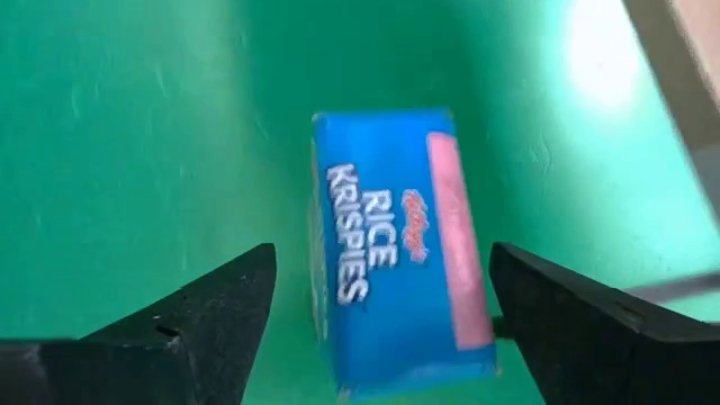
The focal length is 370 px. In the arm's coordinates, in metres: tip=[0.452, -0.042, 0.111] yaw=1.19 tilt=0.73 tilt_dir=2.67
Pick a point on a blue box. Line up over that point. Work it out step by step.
Blue box: pixel (394, 237)
Going straight down, the gripper lands at: (391, 264)
Offset right in the picture ≈ -0.003 m
Offset up in the picture ≈ 0.002 m
Picture right, in the arm's axes = (cos(yaw), sin(yaw)) = (cos(1.19), sin(1.19)) = (0.372, 0.928)
Picture up, in the arm's axes = (-sin(yaw), cos(yaw)) = (-0.928, 0.372)
Move = offset right × picture right + offset up × picture up = -0.003 × (0.372, 0.928) + 0.002 × (-0.928, 0.372) = (-0.003, -0.002) m
Target = tip + move = (0.452, -0.042) + (-0.003, -0.002) = (0.449, -0.044) m
Length of the move = √((-0.003)² + (-0.002)²) = 0.004 m
Lined up to begin with (within 0.02 m)? 0.004 < 0.02, so yes
